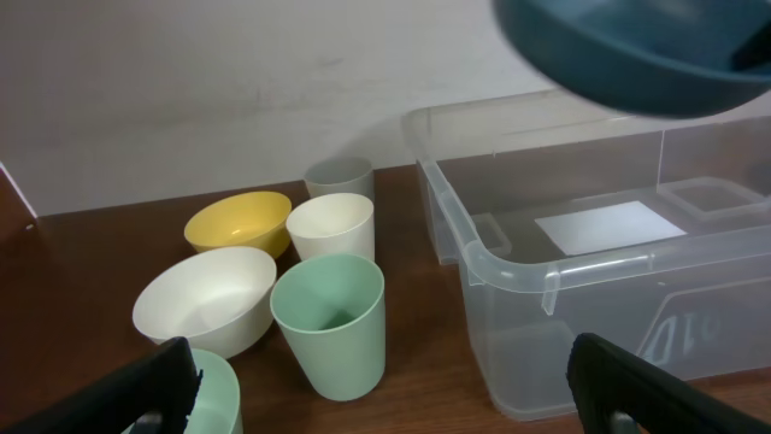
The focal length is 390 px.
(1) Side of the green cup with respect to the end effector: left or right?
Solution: left
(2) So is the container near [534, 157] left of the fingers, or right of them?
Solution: right
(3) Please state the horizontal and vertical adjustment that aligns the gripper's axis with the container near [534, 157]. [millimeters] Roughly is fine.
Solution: right by 160, down by 56
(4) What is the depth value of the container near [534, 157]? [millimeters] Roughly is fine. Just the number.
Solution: 427
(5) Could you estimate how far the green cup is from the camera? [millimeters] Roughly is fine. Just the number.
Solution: 295
